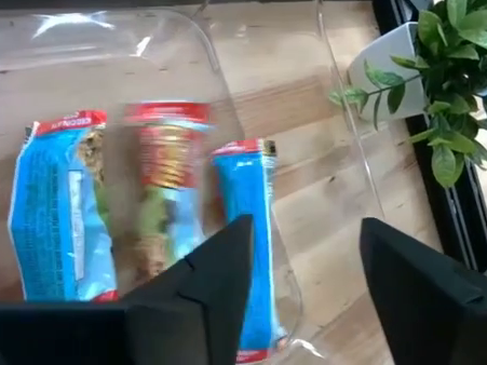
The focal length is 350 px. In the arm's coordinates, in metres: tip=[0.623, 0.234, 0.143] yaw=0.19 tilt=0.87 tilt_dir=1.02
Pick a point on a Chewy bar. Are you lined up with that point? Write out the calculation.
Chewy bar: pixel (244, 159)
Spot straight below the gripper: (182, 246)
Offset right in the image ≈ 0.029 m
Offset up in the image ≈ 0.051 m
Image right, in the arm's axes = (cos(yaw), sin(yaw)) = (cos(0.19), sin(0.19)) = (0.982, 0.189)
Image up, in the arm's axes = (-sin(yaw), cos(yaw)) = (-0.189, 0.982)
Move = offset right × image right + offset up × image up = 0.029 × (0.982, 0.189) + 0.051 × (-0.189, 0.982) = (0.019, 0.056) m
New position = tip + move = (0.623, 0.234) + (0.019, 0.056) = (0.642, 0.290) m
Distance to move = √(0.019² + 0.056²) = 0.059 m
Lined up (within 0.02 m)? 0.059 ≥ 0.02, so no
